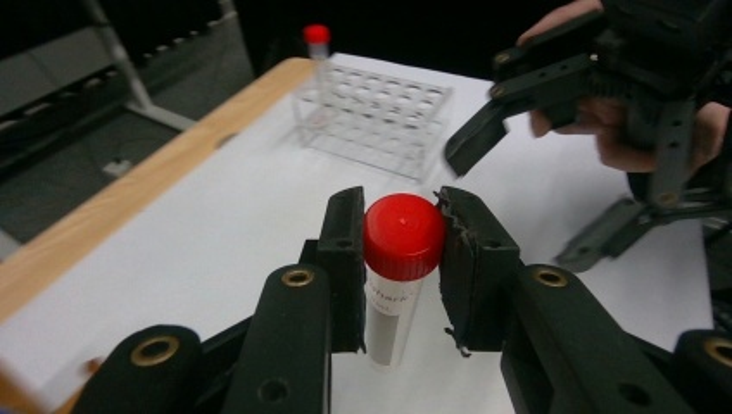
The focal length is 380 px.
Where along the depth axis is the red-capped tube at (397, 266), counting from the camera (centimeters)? 8.7cm from the camera.
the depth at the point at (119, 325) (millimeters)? 298mm from the camera.
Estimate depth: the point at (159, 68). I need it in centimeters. About 202.5cm.
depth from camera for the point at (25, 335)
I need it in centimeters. Somewhere near 29.6cm.
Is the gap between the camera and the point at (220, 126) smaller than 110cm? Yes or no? Yes
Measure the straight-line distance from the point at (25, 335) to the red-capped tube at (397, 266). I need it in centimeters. They're about 35.8cm apart.
